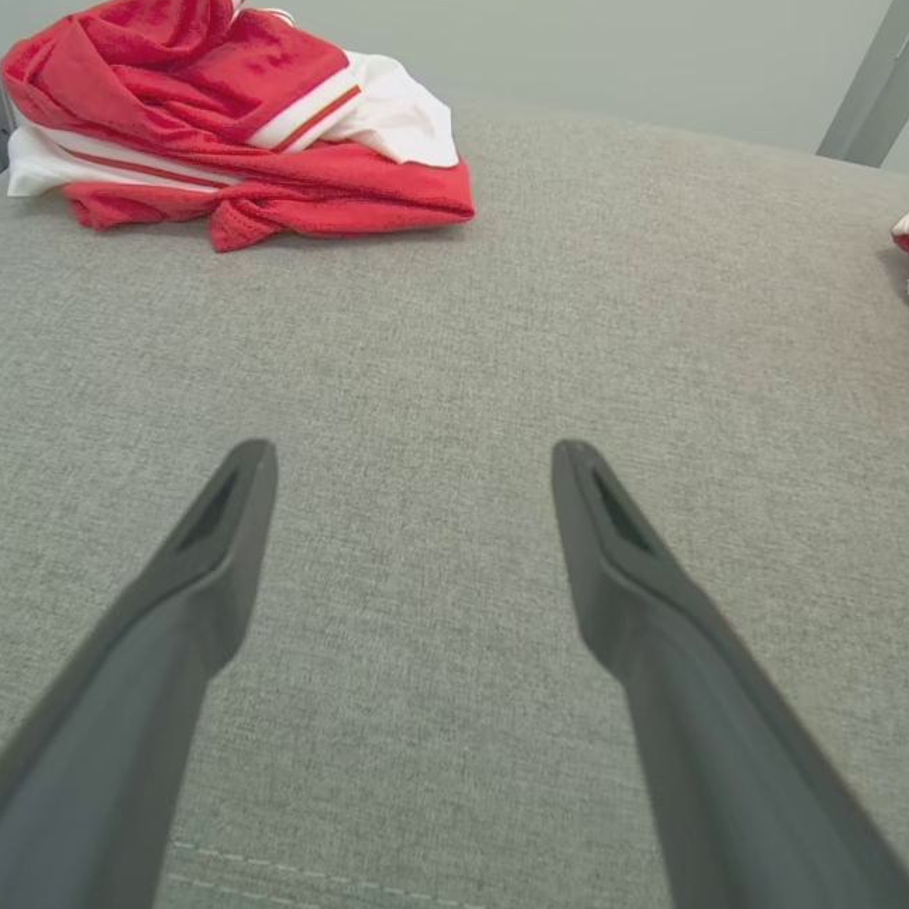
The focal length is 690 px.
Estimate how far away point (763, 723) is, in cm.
6.2
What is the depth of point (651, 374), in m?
0.263
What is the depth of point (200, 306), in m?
0.273
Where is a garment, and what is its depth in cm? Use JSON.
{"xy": [200, 113], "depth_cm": 29.7}
